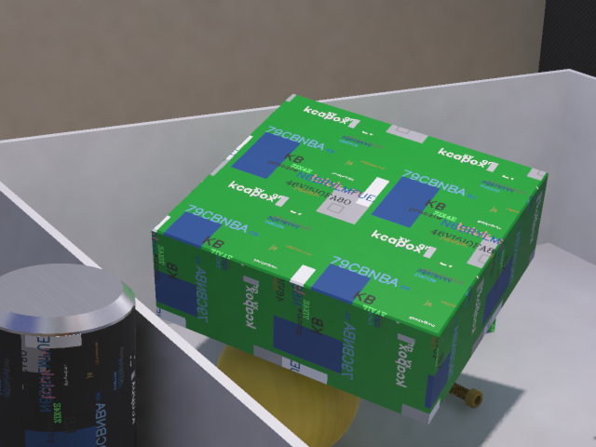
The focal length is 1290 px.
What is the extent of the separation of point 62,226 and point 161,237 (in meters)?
0.141

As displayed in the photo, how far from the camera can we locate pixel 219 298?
0.542 meters

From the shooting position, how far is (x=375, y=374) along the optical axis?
0.520 metres

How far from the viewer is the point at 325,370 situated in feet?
1.751

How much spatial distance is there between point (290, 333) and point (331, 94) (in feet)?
11.417

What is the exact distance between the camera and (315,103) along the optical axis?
0.616 meters

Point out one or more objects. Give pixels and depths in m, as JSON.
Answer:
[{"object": "box", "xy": [350, 252], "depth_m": 0.529}]

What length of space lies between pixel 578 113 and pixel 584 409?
0.784 ft

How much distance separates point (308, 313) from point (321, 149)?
9.7cm

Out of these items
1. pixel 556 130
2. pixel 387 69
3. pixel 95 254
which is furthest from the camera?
pixel 387 69

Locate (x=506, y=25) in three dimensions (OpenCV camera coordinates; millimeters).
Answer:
(702, -668, 4359)

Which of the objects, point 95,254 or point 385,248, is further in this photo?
point 95,254

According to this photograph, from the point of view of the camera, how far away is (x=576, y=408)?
2.118ft

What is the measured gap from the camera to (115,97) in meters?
3.513

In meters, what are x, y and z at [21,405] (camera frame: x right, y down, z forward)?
(-0.090, 0.060, 0.423)

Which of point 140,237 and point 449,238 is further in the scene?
point 140,237

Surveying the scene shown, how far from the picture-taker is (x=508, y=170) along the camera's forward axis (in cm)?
57.6

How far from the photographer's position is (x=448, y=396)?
2.139ft
